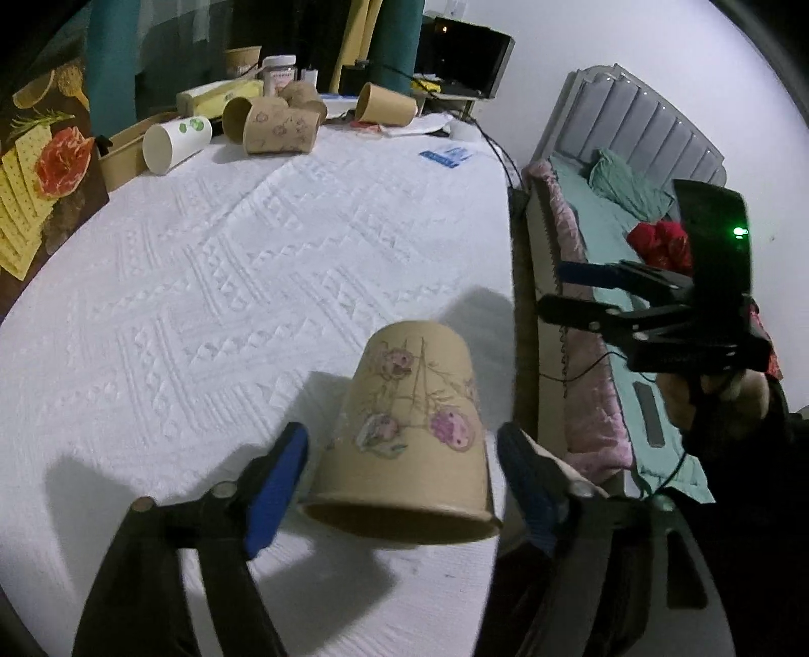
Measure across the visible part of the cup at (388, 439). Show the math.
True size ≈ 5.7 cm
Edge pixels: (320, 451), (482, 424)
Size in pixels = √((482 − 320)² + (451 − 424)²) = 164 px
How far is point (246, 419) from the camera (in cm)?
14.3
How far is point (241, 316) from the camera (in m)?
0.177
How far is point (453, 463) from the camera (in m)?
0.086
